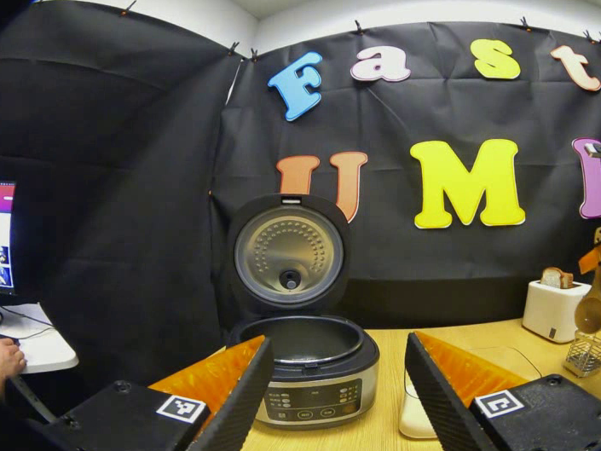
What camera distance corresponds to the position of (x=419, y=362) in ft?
0.35

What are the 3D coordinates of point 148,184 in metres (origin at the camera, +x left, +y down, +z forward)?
(0.530, -0.156, 0.821)

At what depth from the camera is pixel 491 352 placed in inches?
16.69

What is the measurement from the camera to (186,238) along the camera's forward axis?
90.1 centimetres

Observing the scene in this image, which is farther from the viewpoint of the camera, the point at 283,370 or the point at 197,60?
the point at 197,60

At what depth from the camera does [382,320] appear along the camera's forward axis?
0.74 meters

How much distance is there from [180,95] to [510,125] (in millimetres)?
1160

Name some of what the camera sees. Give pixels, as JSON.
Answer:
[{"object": "wire chopstick holder", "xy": [587, 354]}]

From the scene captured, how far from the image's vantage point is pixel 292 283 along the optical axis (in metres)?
0.47

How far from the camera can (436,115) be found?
678 mm

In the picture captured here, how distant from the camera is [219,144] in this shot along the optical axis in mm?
1001

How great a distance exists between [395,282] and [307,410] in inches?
21.03

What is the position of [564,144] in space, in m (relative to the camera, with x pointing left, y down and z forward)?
(-0.760, -0.280, 0.468)

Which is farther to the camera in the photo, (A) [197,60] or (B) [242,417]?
(A) [197,60]

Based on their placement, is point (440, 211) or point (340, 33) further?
point (340, 33)

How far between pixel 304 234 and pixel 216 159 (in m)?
0.70

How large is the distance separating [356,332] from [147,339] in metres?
0.78

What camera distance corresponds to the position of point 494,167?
1.920 feet
